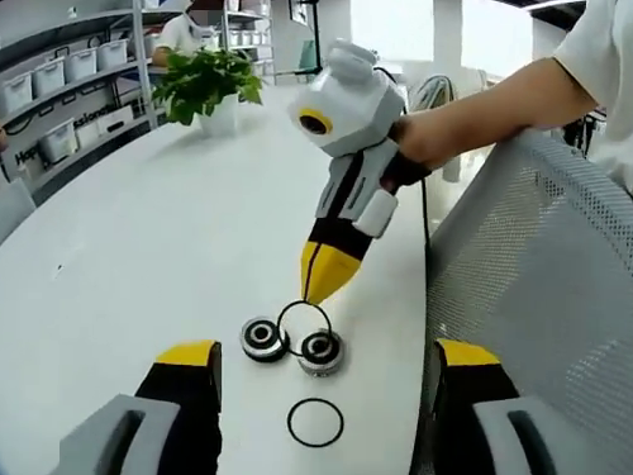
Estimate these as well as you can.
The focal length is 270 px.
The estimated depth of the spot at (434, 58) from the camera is 164.0 inches.
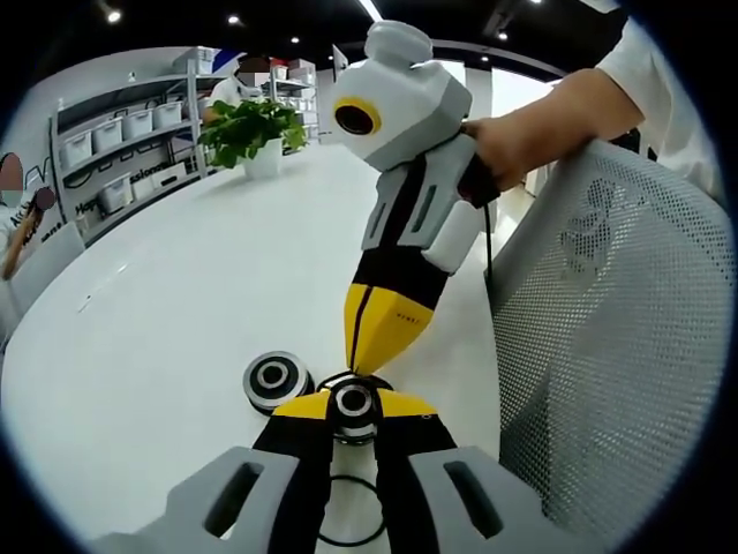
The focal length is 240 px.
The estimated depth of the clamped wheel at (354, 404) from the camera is 4.9 inches.
